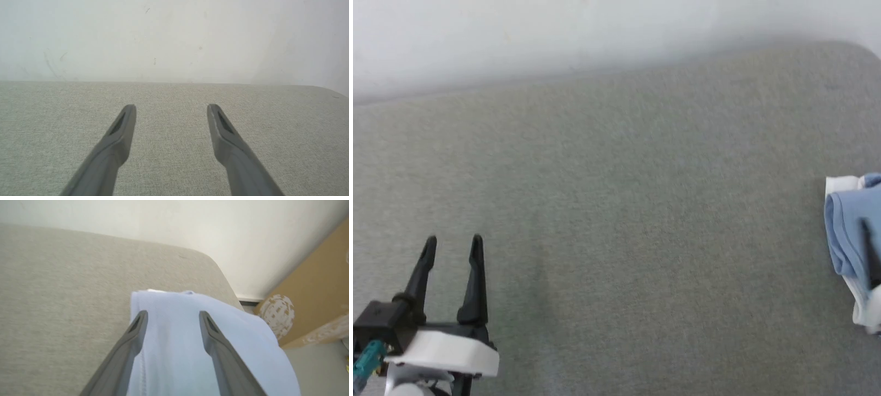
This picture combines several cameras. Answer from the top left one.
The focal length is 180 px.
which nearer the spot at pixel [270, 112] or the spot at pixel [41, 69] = spot at pixel [270, 112]
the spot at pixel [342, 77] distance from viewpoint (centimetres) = 70.0
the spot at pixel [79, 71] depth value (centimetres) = 47.0
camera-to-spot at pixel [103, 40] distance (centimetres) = 43.7
